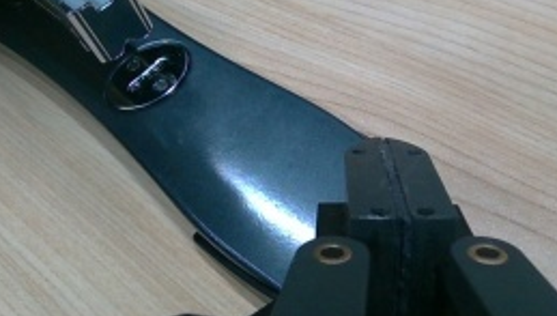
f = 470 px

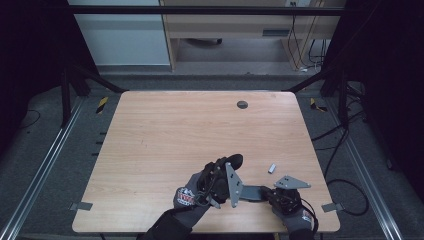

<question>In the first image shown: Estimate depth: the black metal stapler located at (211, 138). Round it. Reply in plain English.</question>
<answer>Seen from the camera, the black metal stapler located at (211, 138) lies at a depth of 14 centimetres.</answer>
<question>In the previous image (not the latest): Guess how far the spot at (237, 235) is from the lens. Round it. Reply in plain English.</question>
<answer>In camera coordinates, the spot at (237, 235) has a depth of 12 centimetres.</answer>
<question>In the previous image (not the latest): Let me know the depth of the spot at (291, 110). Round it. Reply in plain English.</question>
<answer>In camera coordinates, the spot at (291, 110) has a depth of 13 centimetres.</answer>
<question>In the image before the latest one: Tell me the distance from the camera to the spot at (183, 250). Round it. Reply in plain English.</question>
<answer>The picture puts the spot at (183, 250) at a depth of 13 centimetres.</answer>
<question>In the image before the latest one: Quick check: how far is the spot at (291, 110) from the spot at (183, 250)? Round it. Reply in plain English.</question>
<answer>Straight-line distance, the spot at (291, 110) to the spot at (183, 250): 5 centimetres.</answer>
